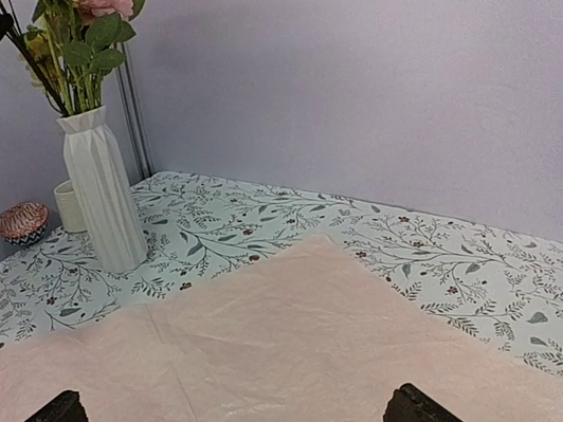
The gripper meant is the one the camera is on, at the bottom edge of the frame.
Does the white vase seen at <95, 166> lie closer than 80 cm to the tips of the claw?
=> yes
